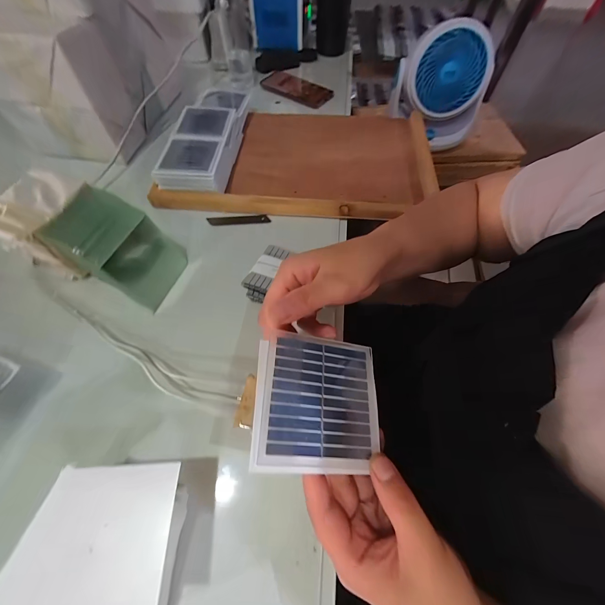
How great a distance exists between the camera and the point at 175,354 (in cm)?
34.8

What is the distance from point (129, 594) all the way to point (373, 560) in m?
0.168

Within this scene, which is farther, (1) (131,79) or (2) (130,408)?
(1) (131,79)

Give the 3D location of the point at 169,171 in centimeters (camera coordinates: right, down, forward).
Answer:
(-20.6, -20.3, 43.6)

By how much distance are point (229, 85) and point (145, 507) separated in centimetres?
82.5

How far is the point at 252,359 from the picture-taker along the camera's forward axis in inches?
13.68

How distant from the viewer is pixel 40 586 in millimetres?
192

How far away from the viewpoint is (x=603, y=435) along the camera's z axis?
0.514 feet

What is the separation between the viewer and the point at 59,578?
194 mm

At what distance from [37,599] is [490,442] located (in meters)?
0.336

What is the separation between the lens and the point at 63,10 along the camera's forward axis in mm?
398

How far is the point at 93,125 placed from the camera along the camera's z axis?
471mm

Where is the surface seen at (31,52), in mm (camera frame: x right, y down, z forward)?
(-377, -347, 389)

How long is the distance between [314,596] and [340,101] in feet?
3.753

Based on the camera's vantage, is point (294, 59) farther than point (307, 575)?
Yes

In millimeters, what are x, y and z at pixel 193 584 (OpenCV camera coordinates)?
(-96, 248, 246)

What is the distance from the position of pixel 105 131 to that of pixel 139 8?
0.757 feet

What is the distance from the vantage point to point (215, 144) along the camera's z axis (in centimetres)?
47.0

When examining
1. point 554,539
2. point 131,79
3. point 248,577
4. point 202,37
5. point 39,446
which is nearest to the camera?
point 554,539

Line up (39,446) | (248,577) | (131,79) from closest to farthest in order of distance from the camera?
(248,577) → (39,446) → (131,79)

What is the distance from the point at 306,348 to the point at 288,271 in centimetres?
6.4

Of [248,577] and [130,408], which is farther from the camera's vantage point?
[130,408]

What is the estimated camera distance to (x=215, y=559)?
0.256 m
